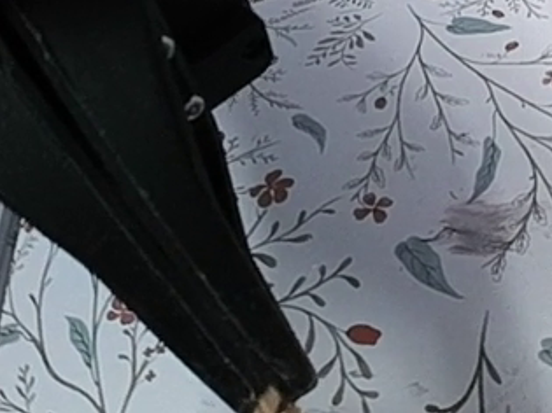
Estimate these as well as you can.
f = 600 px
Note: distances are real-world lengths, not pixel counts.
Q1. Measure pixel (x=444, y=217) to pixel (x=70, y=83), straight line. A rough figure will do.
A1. I get 16 cm.

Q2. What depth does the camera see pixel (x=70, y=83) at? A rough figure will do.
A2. Roughly 9 cm from the viewpoint.

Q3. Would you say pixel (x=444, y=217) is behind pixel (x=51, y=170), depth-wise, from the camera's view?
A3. Yes

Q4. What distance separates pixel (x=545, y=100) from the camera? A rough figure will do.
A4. That's 23 cm.

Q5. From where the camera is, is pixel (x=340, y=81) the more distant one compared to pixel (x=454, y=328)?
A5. Yes

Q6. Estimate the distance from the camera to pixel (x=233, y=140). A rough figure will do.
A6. Depth: 28 cm.

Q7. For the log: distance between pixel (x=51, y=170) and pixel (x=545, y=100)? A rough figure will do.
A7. The distance is about 21 cm.

